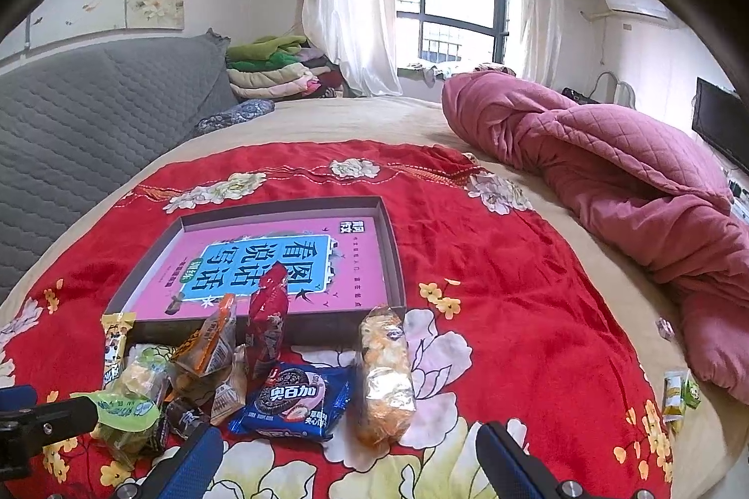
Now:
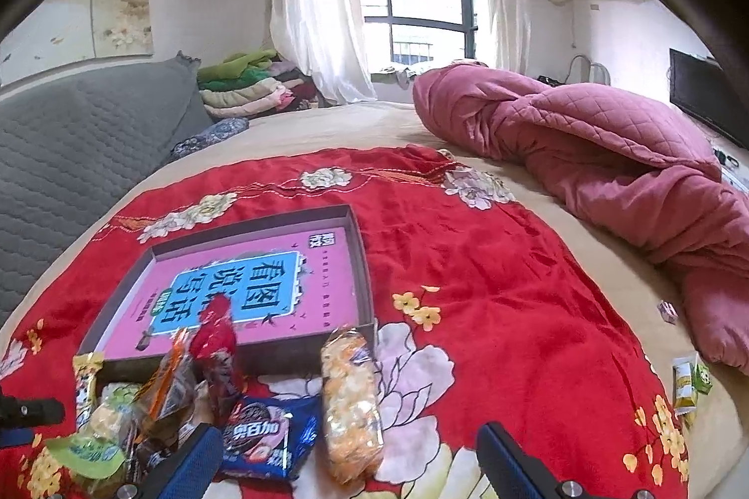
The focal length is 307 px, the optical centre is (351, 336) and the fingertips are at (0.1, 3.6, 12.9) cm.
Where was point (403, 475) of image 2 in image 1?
[424, 442]
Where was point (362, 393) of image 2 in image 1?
[398, 364]
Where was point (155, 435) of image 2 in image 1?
[187, 394]
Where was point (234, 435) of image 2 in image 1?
[271, 396]
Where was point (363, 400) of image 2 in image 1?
[398, 370]
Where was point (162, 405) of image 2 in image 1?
[208, 363]
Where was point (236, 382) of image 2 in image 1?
[278, 347]
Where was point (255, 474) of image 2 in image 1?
[291, 432]
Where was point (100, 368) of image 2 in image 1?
[130, 328]
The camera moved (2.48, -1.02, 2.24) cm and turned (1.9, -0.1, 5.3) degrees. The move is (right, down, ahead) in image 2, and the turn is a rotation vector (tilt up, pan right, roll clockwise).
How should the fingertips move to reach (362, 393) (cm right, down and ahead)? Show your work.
In image 1: (398, 364)
Lens distortion: small
Corrected for the turn = (398, 364) rotated by (-1.9, 0.1, -5.3) degrees = (402, 370)
Disparity in x = 402 - 362 = 40 px
Pixels from centre = 402 - 351 = 51 px
Depth = (focal length * move right - pixels from centre * move ahead) / disparity = (307 * 2.48 - 51 * 2.24) / 40 = (761.36 - 114.24) / 40 = 647.12 / 40 = 16.2 cm
Right of the camera = (x - centre x) * depth / focal length = (362 - 351) * 16.2 / 307 = 0.6 cm
Down from the camera = (y - centre y) * depth / focal length = (393 - 336) * 16.2 / 307 = 3.0 cm
Offset = (right, down, depth) - fingertips = (0.6, 3.0, 16.2) - (0.1, 3.6, 12.9) = (0.5, -0.6, 3.3) cm
Between the fingers? no
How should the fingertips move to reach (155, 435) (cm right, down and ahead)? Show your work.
In image 1: (187, 394)
Lens distortion: too large to triangulate
Depth by eye ≈ 18.2 cm
Right of the camera ≈ -14.3 cm
Down from the camera ≈ 7.2 cm
Offset = (right, down, depth) - fingertips = (-14.3, 7.2, 18.2) - (0.1, 3.6, 12.9) = (-14.4, 3.6, 5.3) cm
Between the fingers? no
